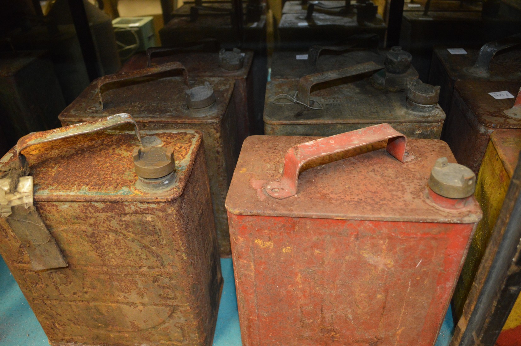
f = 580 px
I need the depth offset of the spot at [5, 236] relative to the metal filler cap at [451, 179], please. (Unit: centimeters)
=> ~11.0 cm
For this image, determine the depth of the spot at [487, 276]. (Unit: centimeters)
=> ~57.2 cm
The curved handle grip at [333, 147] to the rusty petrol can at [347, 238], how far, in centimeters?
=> ~9.1 cm
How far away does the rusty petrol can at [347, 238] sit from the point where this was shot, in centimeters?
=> ~57.2 cm
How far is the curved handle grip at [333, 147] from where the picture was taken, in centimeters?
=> ~57.1 cm
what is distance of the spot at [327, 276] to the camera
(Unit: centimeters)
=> ~60.3 cm
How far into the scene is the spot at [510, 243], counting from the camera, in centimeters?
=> ~54.0 cm
